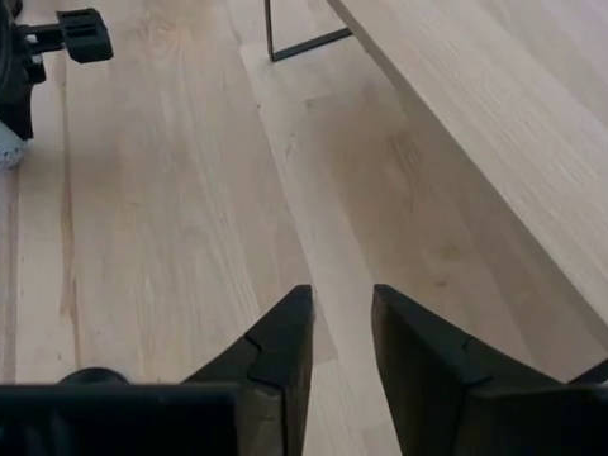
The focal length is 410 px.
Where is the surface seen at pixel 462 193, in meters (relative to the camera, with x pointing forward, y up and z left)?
(0.367, 0.031, -0.142)

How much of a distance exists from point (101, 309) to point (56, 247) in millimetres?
75

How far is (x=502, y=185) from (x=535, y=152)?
0.093 feet

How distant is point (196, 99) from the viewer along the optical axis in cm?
42.1

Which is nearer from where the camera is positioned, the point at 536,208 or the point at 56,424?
the point at 56,424

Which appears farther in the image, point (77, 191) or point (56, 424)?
point (77, 191)

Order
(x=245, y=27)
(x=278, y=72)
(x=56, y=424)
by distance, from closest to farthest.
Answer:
1. (x=56, y=424)
2. (x=278, y=72)
3. (x=245, y=27)

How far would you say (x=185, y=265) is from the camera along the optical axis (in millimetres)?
338

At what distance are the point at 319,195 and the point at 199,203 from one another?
10.8 cm

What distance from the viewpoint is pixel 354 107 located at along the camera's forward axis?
41.4cm

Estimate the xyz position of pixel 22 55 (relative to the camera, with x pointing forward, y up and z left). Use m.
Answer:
(0.310, 0.133, 0.217)

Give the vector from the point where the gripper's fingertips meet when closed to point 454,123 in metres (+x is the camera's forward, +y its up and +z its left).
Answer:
(0.108, 0.075, -0.070)

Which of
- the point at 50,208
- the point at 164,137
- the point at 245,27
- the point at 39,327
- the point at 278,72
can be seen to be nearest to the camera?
the point at 39,327

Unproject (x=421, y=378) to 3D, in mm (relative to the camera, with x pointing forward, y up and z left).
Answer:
(72, -26, -21)

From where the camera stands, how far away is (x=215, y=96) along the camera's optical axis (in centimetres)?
42.2

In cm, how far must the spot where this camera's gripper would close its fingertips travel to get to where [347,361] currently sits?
21.0

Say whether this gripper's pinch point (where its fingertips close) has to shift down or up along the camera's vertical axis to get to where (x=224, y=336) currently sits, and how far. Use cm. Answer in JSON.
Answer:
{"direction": "down", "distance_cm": 6.3}

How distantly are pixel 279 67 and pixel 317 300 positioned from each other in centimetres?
26.1

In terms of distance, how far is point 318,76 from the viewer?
43.3 centimetres

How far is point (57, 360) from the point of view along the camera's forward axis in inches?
11.98

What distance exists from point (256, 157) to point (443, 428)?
0.344 m

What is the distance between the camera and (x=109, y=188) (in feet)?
1.224

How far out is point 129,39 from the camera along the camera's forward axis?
0.463 m

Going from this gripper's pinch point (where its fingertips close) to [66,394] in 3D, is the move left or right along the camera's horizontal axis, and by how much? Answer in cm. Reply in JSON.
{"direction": "left", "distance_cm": 3.0}

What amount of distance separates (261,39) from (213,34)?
0.056 metres

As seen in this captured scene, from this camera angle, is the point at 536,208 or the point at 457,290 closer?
the point at 536,208

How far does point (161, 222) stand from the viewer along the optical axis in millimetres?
356
